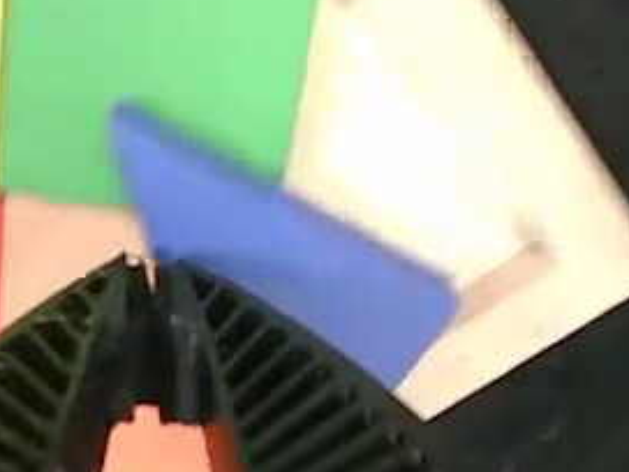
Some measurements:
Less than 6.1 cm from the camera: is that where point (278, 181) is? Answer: no
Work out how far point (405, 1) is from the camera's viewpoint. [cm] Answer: 12.9 cm
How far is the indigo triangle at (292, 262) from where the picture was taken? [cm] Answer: 13.5 cm
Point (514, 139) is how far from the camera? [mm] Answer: 139 mm
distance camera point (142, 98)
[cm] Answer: 12.7 cm
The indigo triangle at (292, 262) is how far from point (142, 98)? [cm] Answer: 2.8 cm
